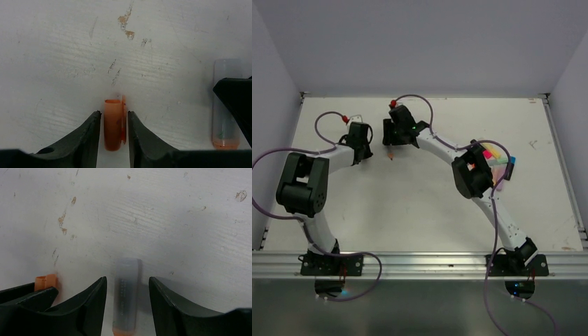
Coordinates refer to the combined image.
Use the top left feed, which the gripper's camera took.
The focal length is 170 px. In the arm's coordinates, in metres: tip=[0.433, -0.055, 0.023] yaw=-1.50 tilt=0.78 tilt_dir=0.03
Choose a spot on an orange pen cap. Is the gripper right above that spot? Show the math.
Orange pen cap: pixel (112, 126)
Going straight down, the gripper lands at: (116, 114)
Error right in the image: about -0.003 m
Error up in the image: about -0.007 m
Image right, in the arm's axes = (cos(yaw), sin(yaw)) = (cos(-1.50), sin(-1.50)) = (0.071, -0.997)
Image up, in the arm's axes = (-sin(yaw), cos(yaw)) = (0.997, 0.071)
Move = error right * image right + error up * image up = -0.003 * (0.071, -0.997) + (-0.007) * (0.997, 0.071) = (-0.007, 0.002) m
New position = tip + move = (0.433, -0.055) + (-0.007, 0.002) = (0.426, -0.053) m
Length of the move = sqrt((-0.007)^2 + 0.002^2) = 0.007 m
Lined up (within 0.02 m)? 0.007 < 0.02, so yes
